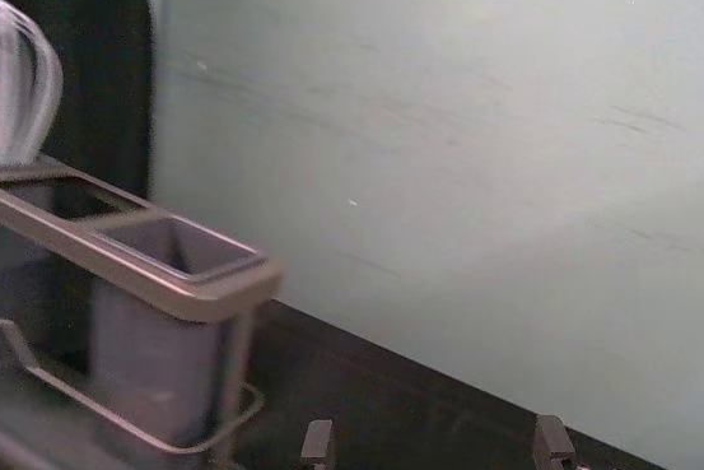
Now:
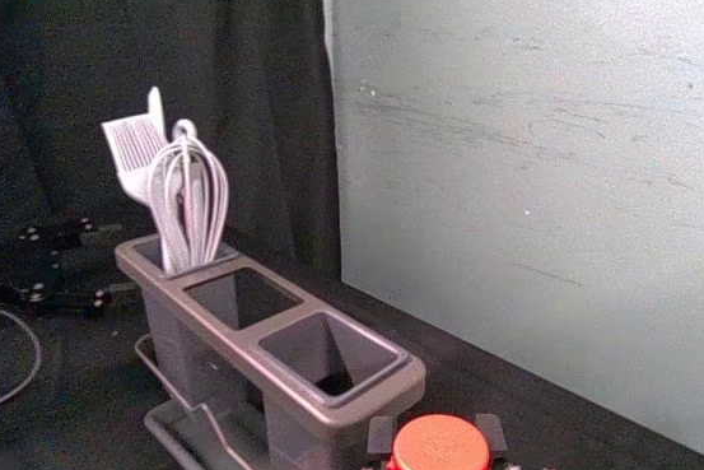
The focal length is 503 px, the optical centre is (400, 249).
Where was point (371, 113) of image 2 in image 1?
[197, 87]
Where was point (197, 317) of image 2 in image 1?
[11, 206]
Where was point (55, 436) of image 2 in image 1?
out of view
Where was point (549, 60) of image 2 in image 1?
[383, 61]
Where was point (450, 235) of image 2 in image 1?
[272, 221]
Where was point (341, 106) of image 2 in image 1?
[163, 74]
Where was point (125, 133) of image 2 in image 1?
out of view
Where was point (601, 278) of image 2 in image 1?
[414, 267]
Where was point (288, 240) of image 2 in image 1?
hidden
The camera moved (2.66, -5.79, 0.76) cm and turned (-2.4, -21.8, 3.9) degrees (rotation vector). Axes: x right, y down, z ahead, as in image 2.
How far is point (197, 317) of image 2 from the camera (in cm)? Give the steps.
In image 1: (11, 206)
Lens distortion: small
Without the rotation = (11, 206) rotated by (2.4, 21.8, -3.9) degrees = (254, 210)
Parallax in y = 210 − 317 = -107 px
Pixels from centre = 210 − 249 = -39 px
Depth = (focal length × move down − pixels from centre × move ahead) / parallax = (503 × (-5.79) − (-39) × 0.76) / (-107) = (-2912.37 − (-29.64)) / (-107) = -2882.73 / (-107) = 26.9 cm
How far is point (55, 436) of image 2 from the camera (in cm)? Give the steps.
In image 1: out of view, so can't triangulate
Estimated depth ≈ 39.2 cm
